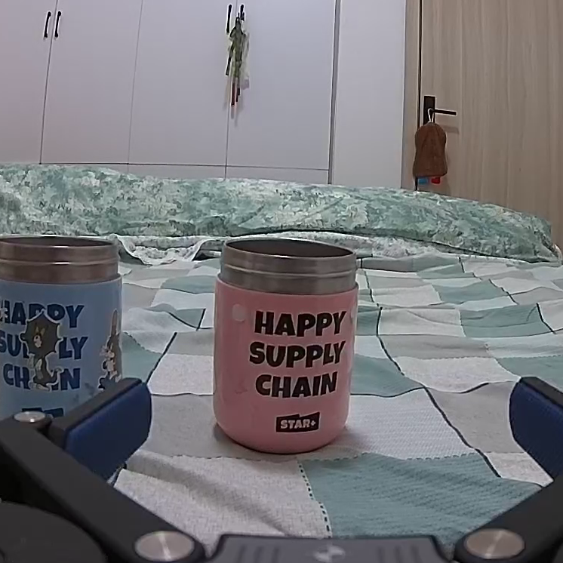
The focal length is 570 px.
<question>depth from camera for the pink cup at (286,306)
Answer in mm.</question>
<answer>About 278 mm from the camera.</answer>
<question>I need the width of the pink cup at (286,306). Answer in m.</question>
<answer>My estimate is 0.07 m.</answer>
